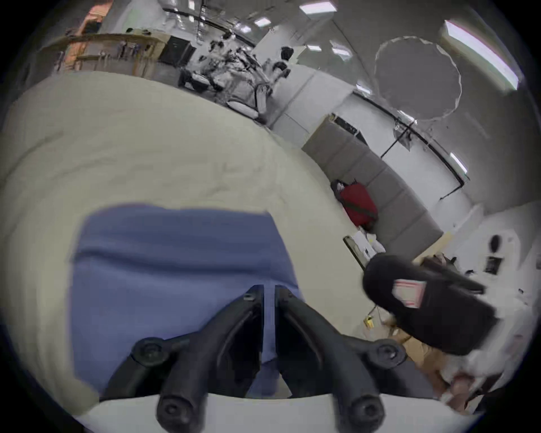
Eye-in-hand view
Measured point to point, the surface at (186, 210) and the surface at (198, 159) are fifteen centimetres apart.
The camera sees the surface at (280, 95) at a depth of two hundred eighty-two centimetres.
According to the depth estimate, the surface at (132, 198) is fifteen centimetres from the camera.
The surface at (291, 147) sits one hundred ten centimetres from the camera.
